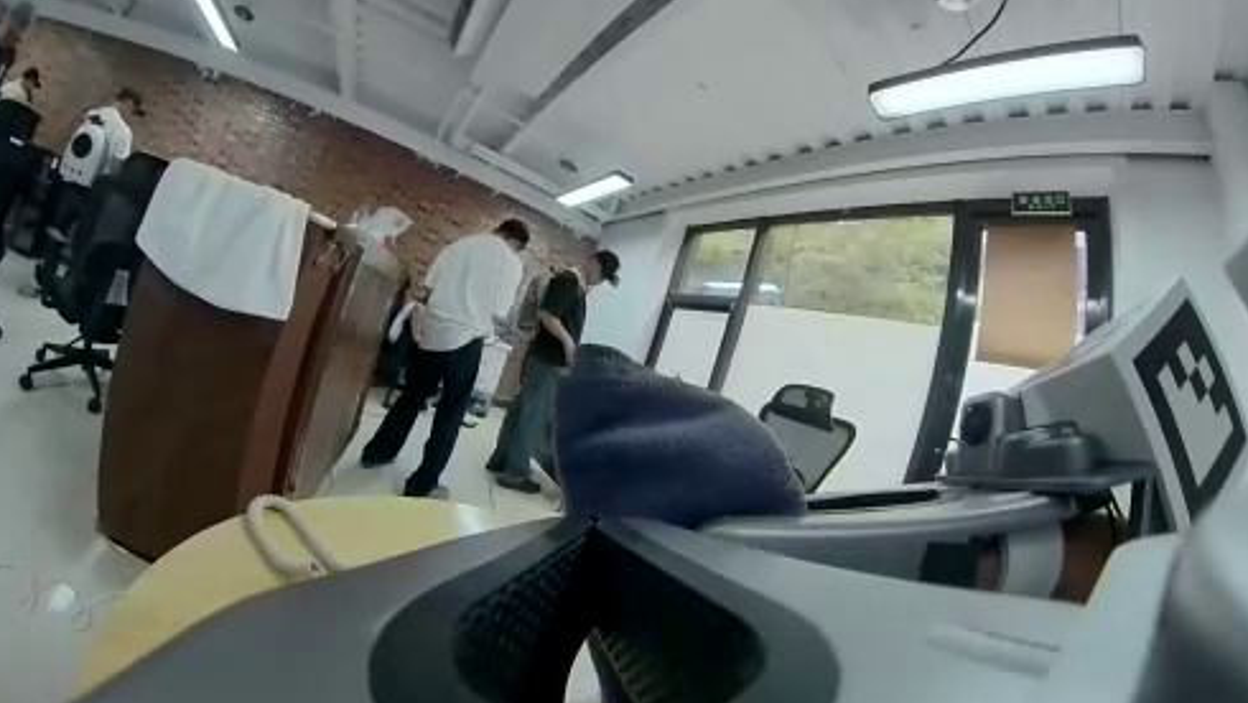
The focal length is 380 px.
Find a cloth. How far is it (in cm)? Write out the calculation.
Location: (658, 441)
Edge pixels: (556, 429), (782, 449)
Size in pixels = sqrt((782 - 556)**2 + (449 - 429)**2) = 227 px
True size ~ 7.7 cm
Distance = focal length * true size / size in pixels = 380 * 7.7 / 227 = 12.9 cm
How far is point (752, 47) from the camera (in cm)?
175.9
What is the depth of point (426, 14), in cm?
215.0
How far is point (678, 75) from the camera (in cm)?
220.1
